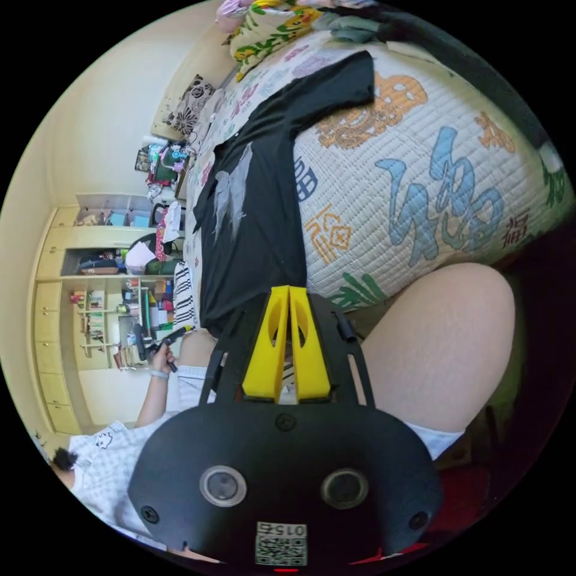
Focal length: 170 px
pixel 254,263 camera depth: 13.3 inches.
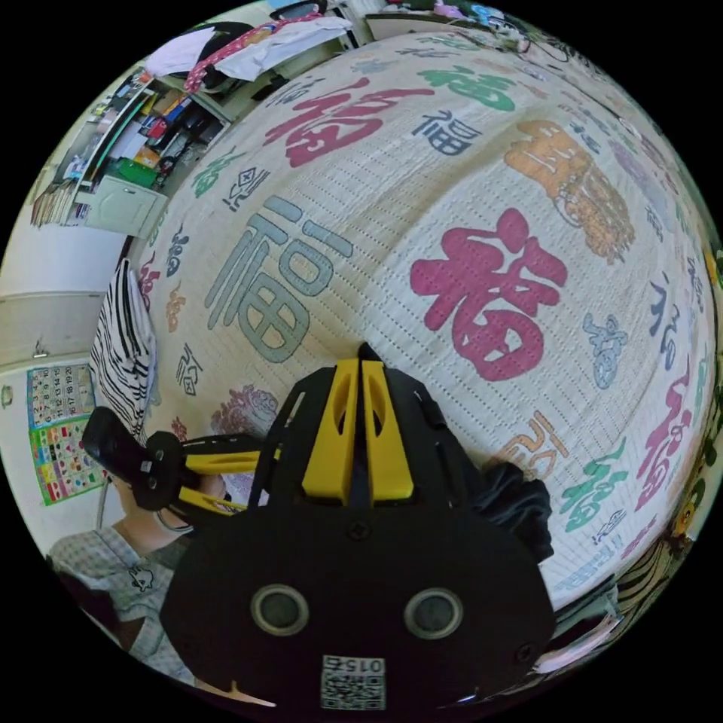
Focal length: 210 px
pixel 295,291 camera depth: 6.4 inches.
